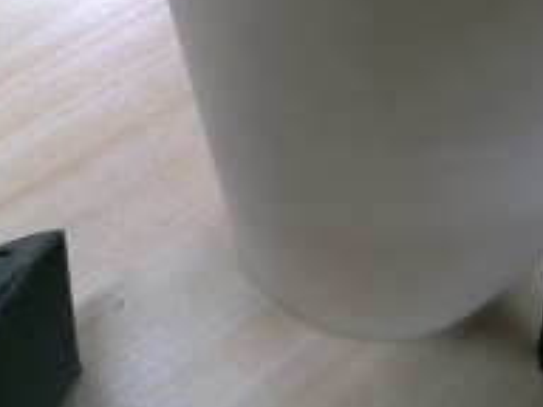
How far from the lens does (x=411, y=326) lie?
0.104 m

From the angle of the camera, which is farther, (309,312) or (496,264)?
(309,312)

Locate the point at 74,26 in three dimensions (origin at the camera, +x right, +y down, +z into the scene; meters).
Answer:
(-0.046, -0.042, 0.144)

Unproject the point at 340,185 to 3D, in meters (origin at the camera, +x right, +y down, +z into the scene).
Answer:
(0.007, -0.002, 0.067)

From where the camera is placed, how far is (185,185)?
0.123 meters

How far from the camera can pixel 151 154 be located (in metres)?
0.127

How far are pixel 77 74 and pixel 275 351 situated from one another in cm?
7.6

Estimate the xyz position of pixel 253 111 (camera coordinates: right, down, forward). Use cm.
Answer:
(-0.2, -1.0, 6.5)

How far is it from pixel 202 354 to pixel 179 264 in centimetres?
1.8

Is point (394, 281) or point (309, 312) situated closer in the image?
point (394, 281)

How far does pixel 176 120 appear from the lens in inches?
5.17

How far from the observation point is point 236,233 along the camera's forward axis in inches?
4.26

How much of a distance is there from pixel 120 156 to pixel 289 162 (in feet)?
0.222

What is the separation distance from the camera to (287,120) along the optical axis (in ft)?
0.205

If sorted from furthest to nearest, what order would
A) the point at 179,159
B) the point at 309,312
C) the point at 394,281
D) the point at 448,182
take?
the point at 179,159, the point at 309,312, the point at 394,281, the point at 448,182

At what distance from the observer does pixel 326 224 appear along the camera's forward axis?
0.246 ft

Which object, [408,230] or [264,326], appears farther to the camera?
[264,326]

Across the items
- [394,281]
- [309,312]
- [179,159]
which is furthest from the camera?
[179,159]

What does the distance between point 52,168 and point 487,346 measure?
90mm

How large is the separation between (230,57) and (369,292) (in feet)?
0.145

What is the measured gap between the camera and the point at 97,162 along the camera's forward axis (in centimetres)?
12.5

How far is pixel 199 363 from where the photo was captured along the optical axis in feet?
0.345

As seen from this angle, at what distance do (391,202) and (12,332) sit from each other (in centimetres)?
4.7
